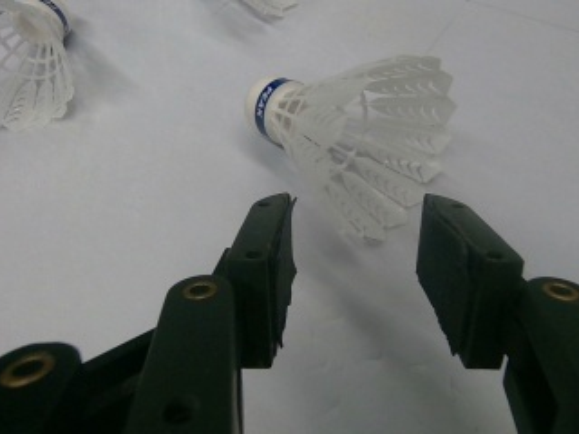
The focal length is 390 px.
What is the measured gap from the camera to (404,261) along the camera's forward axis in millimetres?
139

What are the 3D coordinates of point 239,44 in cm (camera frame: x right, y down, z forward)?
(-2.6, -9.2, 21.1)

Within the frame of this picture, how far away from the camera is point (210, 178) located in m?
0.172

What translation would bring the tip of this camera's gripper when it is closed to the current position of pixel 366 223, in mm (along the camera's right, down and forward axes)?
(10, -4, 37)

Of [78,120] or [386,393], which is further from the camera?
[78,120]

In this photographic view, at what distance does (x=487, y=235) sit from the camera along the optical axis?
0.076 m

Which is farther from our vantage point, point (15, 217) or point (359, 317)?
point (15, 217)

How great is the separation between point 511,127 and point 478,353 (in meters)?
0.120

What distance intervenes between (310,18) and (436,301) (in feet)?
0.589

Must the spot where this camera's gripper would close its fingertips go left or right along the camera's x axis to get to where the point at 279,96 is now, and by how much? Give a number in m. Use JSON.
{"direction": "left", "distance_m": 0.023}

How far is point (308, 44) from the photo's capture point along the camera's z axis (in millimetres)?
202

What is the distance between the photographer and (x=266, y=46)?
20.7 cm

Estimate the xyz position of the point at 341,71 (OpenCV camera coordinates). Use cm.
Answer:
(2.5, -7.0, 18.8)

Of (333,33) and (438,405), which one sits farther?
(333,33)

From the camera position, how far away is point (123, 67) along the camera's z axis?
8.58 inches

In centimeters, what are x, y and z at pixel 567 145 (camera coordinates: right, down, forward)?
(11.2, -2.9, 14.8)

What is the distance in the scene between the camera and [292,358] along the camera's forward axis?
5.14 inches

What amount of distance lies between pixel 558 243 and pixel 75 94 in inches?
9.20

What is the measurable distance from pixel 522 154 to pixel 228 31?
16.2cm

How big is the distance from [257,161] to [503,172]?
0.101 metres

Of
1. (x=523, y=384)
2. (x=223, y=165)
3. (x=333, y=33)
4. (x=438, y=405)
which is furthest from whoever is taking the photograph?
(x=333, y=33)

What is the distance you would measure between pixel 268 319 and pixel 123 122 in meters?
0.159

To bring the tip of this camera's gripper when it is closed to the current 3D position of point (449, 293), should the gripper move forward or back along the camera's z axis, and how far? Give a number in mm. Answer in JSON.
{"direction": "back", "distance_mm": 32}

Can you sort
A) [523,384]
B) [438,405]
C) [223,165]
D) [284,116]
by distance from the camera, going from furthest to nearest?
[223,165] > [284,116] > [438,405] > [523,384]

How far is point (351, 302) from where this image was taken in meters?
0.135

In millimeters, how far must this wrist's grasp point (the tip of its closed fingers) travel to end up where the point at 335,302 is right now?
35

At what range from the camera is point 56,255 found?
0.168 metres
